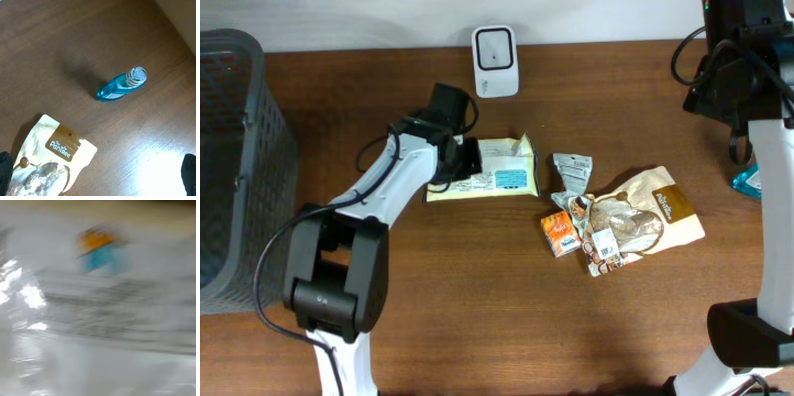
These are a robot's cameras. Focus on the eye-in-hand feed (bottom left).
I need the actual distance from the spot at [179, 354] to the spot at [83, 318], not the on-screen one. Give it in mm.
approximately 53 mm
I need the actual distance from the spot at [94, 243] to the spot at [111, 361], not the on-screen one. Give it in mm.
approximately 55 mm
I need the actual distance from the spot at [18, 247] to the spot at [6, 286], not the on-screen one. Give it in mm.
approximately 17 mm
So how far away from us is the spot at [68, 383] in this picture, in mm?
approximately 133 mm
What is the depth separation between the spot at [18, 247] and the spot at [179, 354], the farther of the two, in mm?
approximately 26 mm
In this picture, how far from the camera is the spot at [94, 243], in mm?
approximately 130 mm
